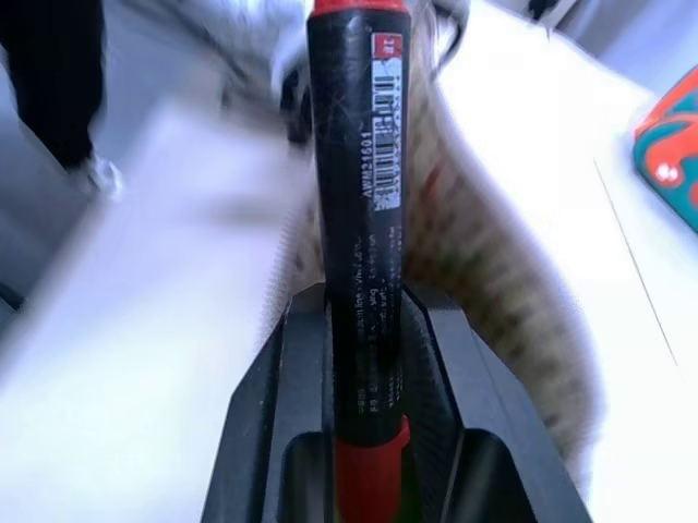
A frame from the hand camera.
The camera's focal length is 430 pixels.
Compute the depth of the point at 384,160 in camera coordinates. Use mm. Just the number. 79
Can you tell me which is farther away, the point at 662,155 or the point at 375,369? point at 662,155
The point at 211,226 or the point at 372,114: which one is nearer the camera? point at 372,114
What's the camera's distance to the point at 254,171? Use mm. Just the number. 261
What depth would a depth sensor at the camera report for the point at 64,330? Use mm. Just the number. 174
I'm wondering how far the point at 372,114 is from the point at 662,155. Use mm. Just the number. 501
